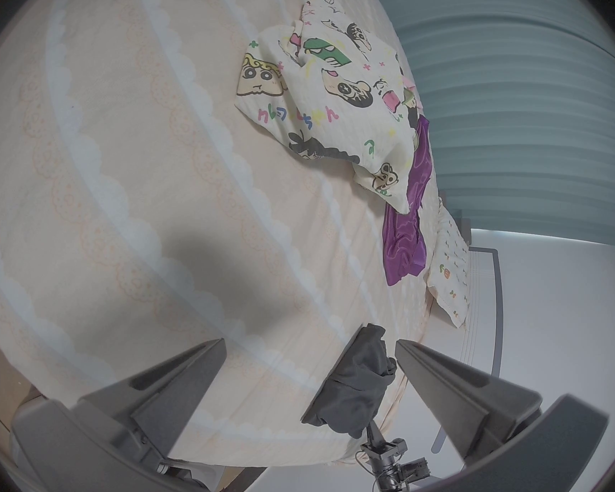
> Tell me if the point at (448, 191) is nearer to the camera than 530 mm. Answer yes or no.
no
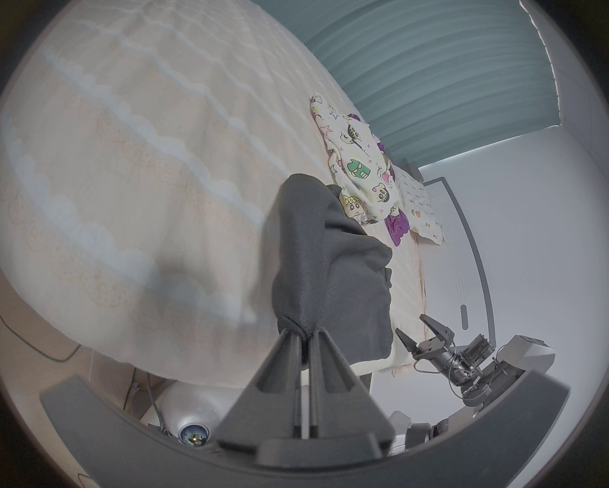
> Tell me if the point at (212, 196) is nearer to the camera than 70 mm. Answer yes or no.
no
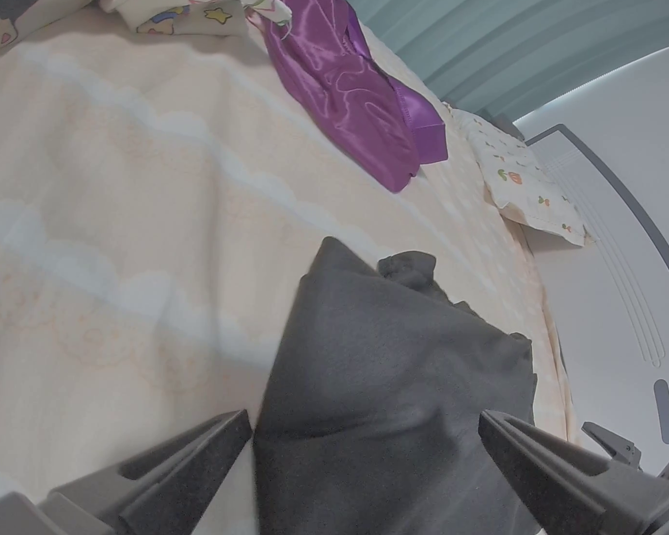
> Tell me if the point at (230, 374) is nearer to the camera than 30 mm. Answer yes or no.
no
